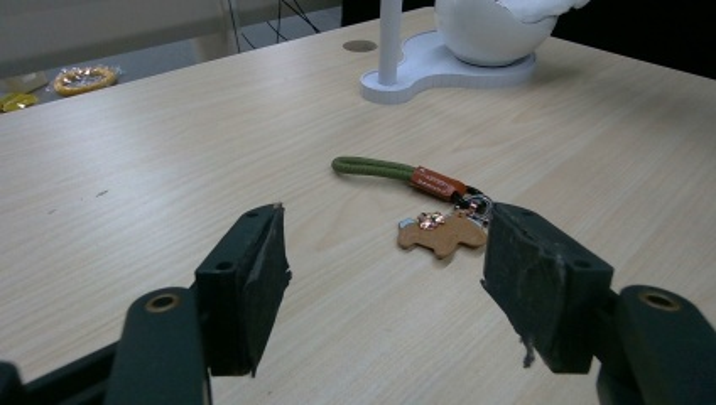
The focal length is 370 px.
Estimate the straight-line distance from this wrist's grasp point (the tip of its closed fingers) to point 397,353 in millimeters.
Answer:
99

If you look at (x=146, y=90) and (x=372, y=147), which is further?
(x=146, y=90)

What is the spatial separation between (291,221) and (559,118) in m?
0.286

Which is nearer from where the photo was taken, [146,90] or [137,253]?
[137,253]

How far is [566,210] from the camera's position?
0.264 meters

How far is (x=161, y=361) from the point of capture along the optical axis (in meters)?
0.053

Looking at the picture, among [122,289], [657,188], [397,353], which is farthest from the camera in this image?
[657,188]

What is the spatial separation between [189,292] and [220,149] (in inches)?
10.68

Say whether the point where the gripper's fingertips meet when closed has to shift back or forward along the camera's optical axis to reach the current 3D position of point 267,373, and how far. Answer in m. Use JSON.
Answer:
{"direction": "forward", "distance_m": 0.063}

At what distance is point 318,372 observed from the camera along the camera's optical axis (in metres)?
0.177

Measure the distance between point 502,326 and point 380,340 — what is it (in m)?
0.066

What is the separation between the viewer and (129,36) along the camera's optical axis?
4.195ft

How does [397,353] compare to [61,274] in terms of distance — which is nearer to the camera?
[397,353]

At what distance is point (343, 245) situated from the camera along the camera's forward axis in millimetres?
237

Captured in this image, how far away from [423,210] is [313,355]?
0.127 metres

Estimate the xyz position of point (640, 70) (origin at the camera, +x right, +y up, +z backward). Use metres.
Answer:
(0.355, 0.167, -0.456)

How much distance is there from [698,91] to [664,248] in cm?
29.8

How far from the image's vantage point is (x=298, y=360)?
0.593 feet

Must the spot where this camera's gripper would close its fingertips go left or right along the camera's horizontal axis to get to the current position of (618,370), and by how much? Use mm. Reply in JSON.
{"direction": "right", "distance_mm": 36}

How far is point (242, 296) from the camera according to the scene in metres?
0.070

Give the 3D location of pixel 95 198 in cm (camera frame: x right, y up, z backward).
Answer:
(-19.4, 0.3, -26.9)

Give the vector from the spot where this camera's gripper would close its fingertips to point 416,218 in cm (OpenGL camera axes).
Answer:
(3.1, -0.3, -14.2)

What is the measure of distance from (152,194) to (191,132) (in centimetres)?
8.9

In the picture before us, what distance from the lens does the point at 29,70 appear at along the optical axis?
116.4 centimetres

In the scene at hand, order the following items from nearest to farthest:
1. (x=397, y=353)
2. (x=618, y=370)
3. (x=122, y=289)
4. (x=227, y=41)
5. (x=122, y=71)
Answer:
(x=618, y=370)
(x=397, y=353)
(x=122, y=289)
(x=227, y=41)
(x=122, y=71)

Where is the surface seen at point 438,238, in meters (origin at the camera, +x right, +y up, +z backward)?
(0.052, -0.023, -0.237)

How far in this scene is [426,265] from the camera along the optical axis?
22.6 centimetres
